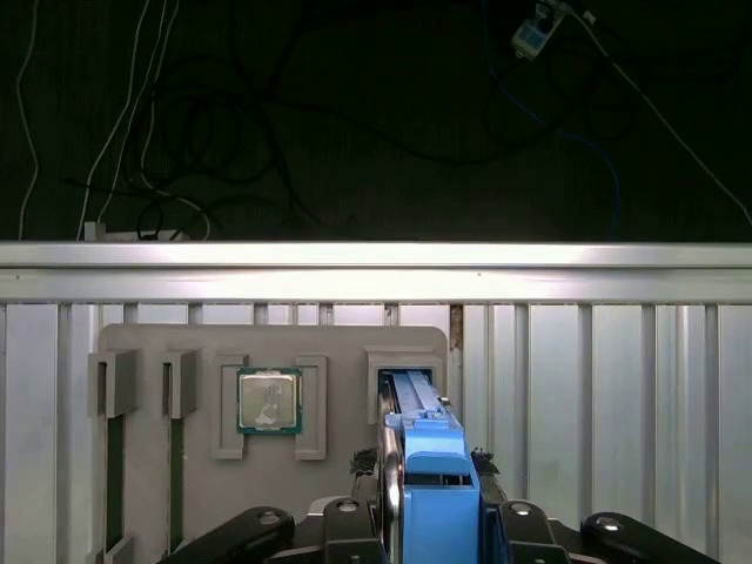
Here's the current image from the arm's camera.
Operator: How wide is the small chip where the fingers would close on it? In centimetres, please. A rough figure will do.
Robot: 3 cm or so.
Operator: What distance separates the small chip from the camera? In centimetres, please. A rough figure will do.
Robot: It's about 26 cm away.
